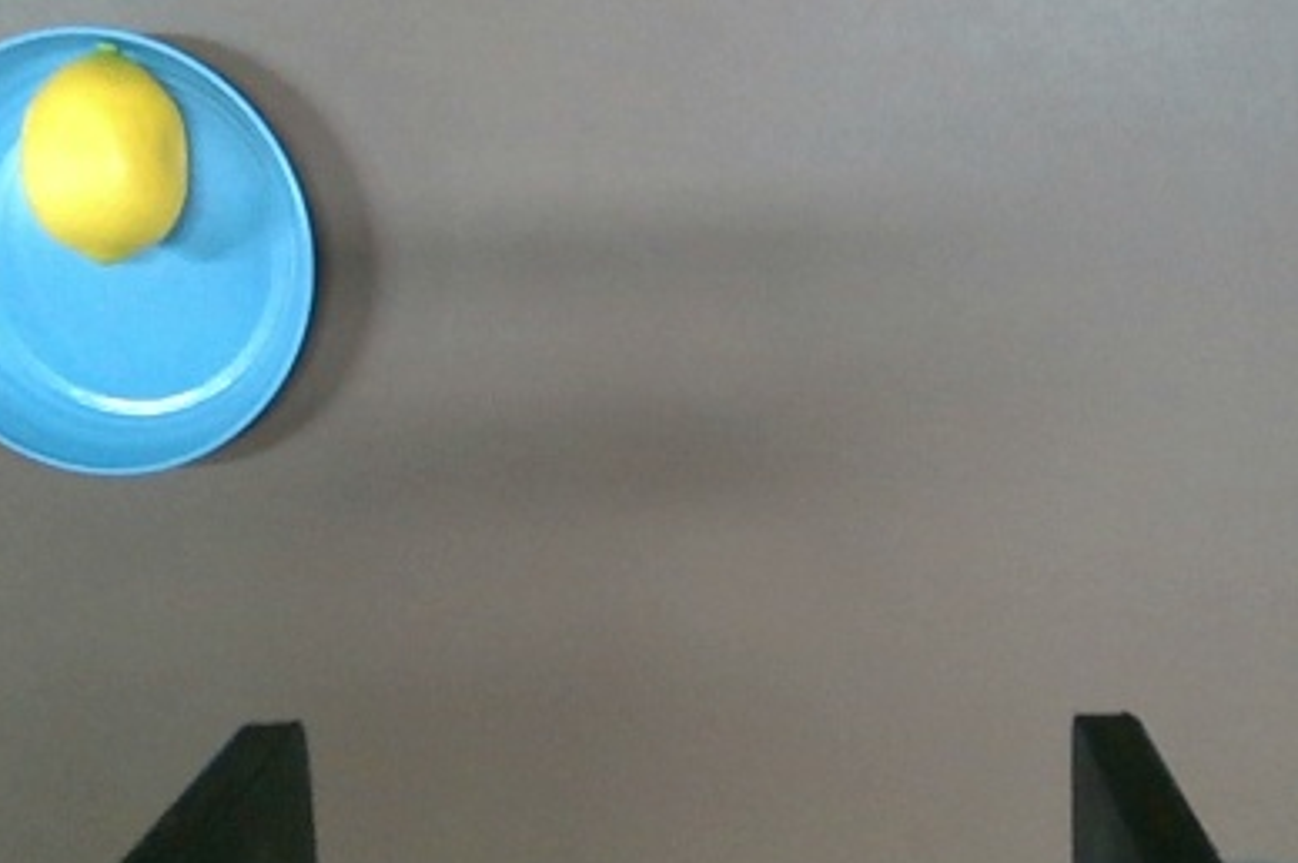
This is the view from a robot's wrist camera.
- With the gripper at the image centre, which of its sides is less likely to bump the blue plate at pixel (128,366), right or left?
= right
- When grasped by the same hand, would the blue plate at pixel (128,366) stick out further from the fingers than the lemon at pixel (98,125)?
= yes
- Would pulling the blue plate at pixel (128,366) to the right bring it closer to the centre of the photo?
= yes
